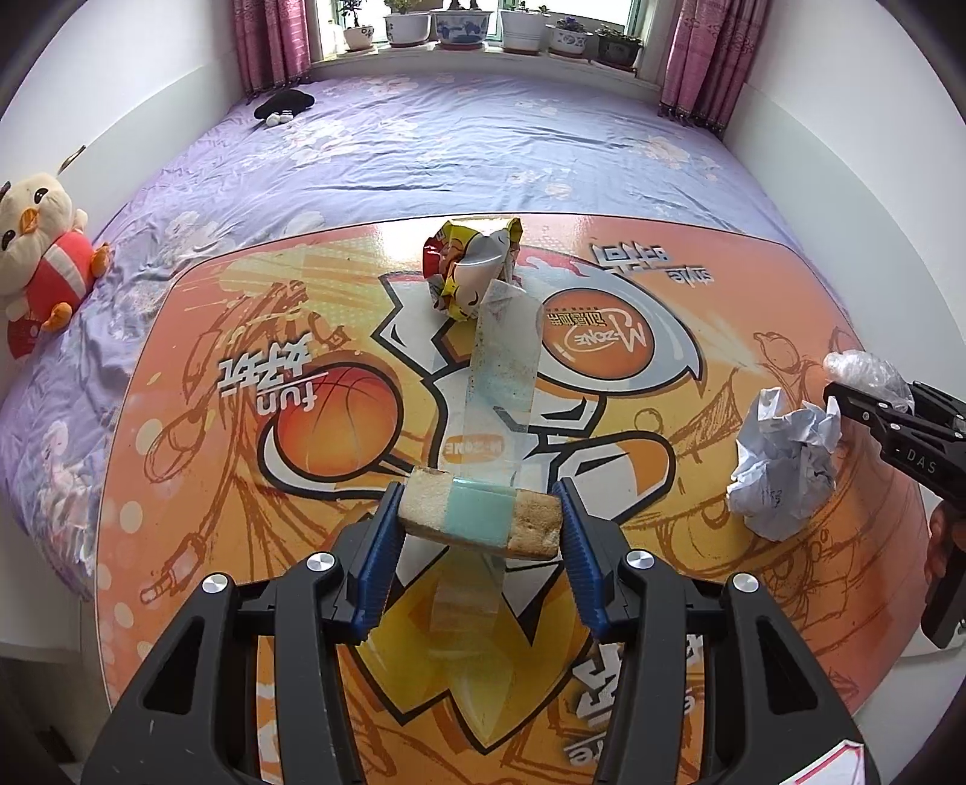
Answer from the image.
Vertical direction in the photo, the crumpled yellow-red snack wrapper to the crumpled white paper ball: down.
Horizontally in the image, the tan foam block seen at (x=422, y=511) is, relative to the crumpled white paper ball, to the left.
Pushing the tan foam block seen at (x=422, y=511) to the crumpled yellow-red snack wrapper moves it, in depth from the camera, farther
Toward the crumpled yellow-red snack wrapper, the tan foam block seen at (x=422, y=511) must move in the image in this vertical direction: up.
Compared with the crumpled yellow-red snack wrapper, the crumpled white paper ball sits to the right in the photo.
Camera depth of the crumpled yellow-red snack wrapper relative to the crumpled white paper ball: farther.
